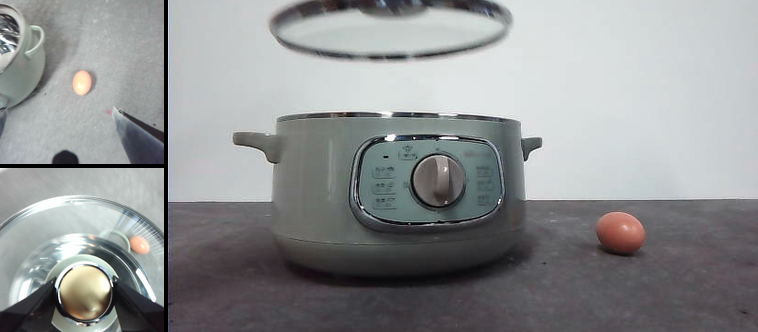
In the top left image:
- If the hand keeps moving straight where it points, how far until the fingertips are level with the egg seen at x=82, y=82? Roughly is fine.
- Approximately 20 cm
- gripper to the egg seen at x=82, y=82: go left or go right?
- Right
